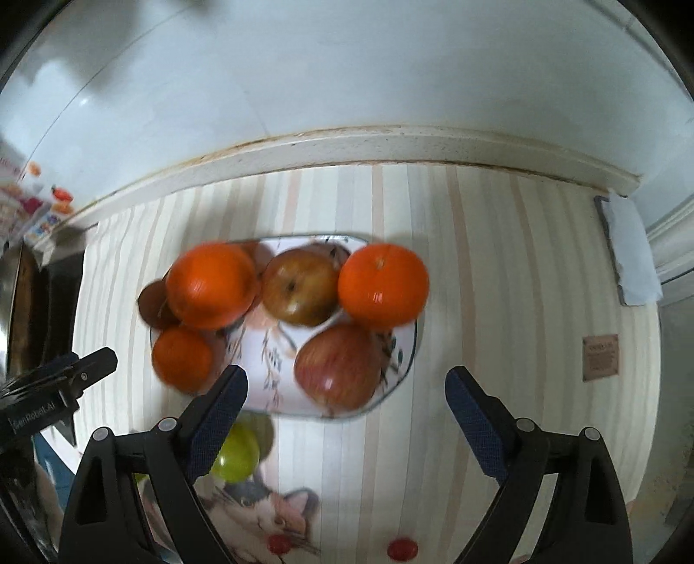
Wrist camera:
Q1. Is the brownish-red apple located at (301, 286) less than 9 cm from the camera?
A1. No

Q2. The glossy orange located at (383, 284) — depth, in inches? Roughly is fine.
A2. Estimated at 7 in.

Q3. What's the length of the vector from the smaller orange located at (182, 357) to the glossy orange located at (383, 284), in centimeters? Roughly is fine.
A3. 18 cm

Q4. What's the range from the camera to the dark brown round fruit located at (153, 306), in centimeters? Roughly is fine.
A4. Maybe 20 cm.

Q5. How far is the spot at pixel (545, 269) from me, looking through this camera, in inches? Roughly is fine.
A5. 9 in from the camera.

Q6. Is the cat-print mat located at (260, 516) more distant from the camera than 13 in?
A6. No

